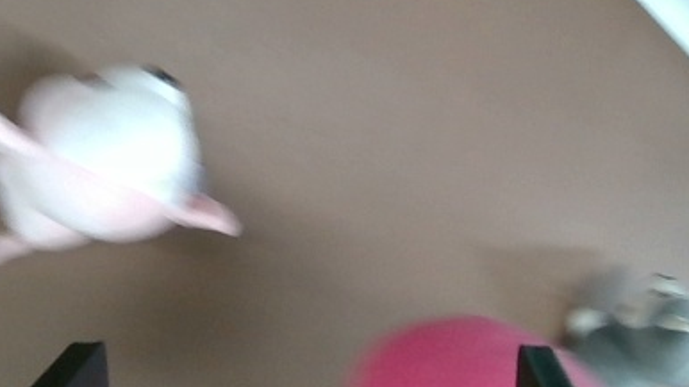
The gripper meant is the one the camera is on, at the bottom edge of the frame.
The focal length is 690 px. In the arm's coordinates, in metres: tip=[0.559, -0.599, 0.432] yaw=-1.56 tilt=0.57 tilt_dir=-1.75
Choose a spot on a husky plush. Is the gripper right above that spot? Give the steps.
Husky plush: pixel (97, 159)
Going straight down, the gripper lands at: (81, 163)
Gap right in the image: about 0.008 m
Gap up in the image: about 0.001 m
Image right, in the arm's axes = (cos(yaw), sin(yaw)) = (cos(-1.56), sin(-1.56)) = (0.011, -1.000)
Image up, in the arm's axes = (-sin(yaw), cos(yaw)) = (1.000, 0.011)
Move = gap right * image right + gap up * image up = 0.008 * (0.011, -1.000) + 0.001 * (1.000, 0.011) = (0.001, -0.008) m
Goal = tip + move = (0.559, -0.599) + (0.001, -0.008) = (0.560, -0.607) m
Length of the move = sqrt(0.001^2 + (-0.008)^2) = 0.008 m
Lined up (within 0.02 m)? 0.008 < 0.02, so yes
